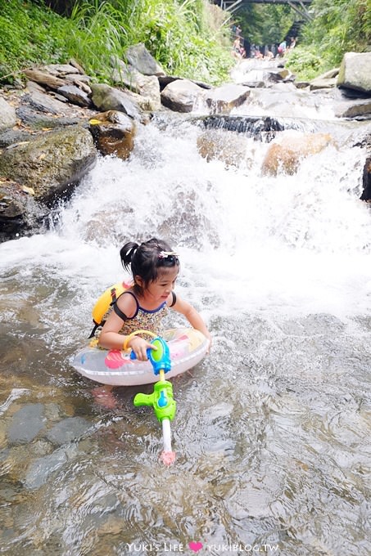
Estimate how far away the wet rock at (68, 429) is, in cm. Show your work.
Opposite edges: (48, 440), (87, 420)
Physical span: about 20.4 cm
Span in the image = sqrt((87 - 48)^2 + (440 - 420)^2) = 44 px
Focal length: about 410 px
Distance from the camera = focal length * physical span / span in the image = 410 * 20.4 / 44 = 190.1 cm
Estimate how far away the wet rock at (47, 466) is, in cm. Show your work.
Opposite edges: (24, 485), (74, 443)
Physical span: about 27.0 cm
Span in the image = sqrt((74 - 24)^2 + (485 - 443)^2) = 65 px
Distance from the camera = focal length * physical span / span in the image = 410 * 27.0 / 65 = 170.3 cm
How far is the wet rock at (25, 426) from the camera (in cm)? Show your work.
Opposite edges: (25, 405), (25, 443)
Physical span: about 17.9 cm
Span in the image = 443 - 405 = 38 px
Distance from the camera = focal length * physical span / span in the image = 410 * 17.9 / 38 = 193.1 cm
